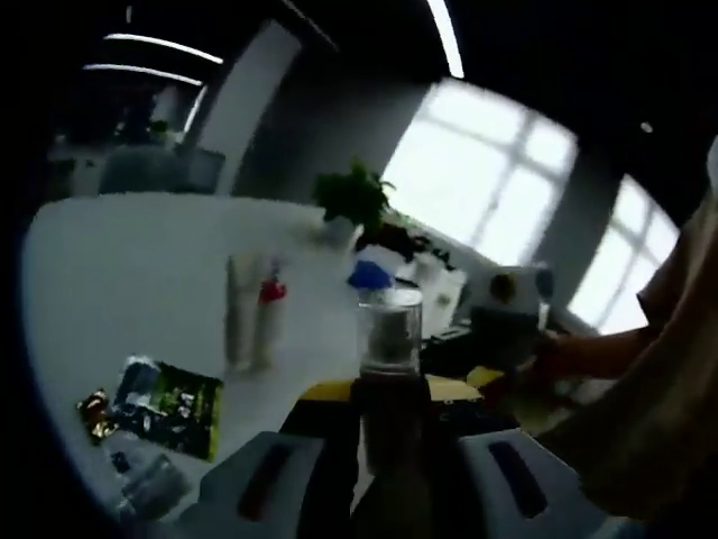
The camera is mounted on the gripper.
[request] Give an estimate of the distance between the surface at (467, 390) and the surface at (429, 225). Use feet. Leave out the unit.
[reply] 8
[request] Please tell me the depth of the surface at (581, 272) as seen from the camera. Use feet. Leave out the unit.
[reply] 6
[request] Please tell me whether the surface at (506, 99) or the surface at (467, 390) is farther from the camera.
[reply] surface at (506, 99)
[request] If I'm looking through this camera, how far away is the surface at (525, 153) in feet? Leave out the unit.
[reply] 6
[request] Length of the straight line joining the surface at (506, 99) and the surface at (581, 272) in feet? Leave out the unit.
[reply] 7
